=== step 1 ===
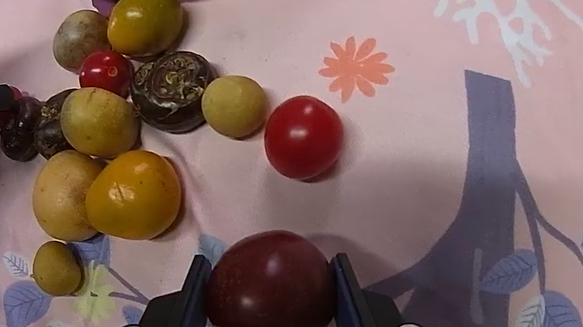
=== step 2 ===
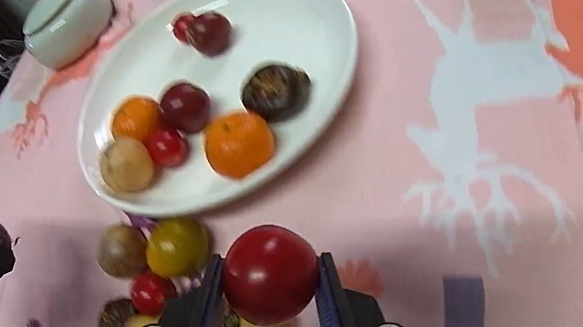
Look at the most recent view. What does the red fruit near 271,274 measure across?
roughly 0.029 m
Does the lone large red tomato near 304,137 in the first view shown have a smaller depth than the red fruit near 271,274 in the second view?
no
